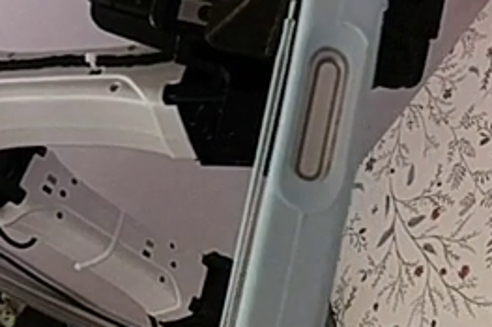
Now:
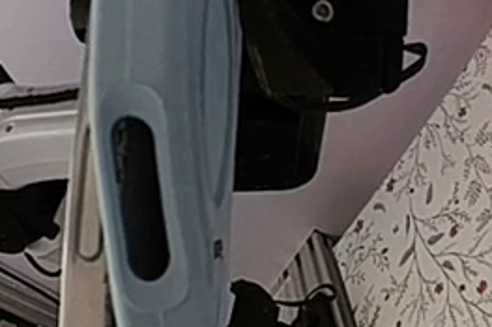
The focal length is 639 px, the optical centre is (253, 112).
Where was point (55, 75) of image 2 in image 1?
[38, 42]
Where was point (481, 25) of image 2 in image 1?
[470, 8]
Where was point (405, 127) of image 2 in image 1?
[386, 107]
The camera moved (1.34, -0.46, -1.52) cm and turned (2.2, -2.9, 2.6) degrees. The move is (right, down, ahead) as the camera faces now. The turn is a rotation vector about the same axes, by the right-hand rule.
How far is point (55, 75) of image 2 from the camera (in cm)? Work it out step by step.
Match in image 1: (38, 42)
Lens distortion: too large to triangulate
Depth ≈ 72.7 cm
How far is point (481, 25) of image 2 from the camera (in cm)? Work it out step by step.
Match in image 1: (470, 8)
Lens distortion: too large to triangulate
Depth ≈ 74.8 cm
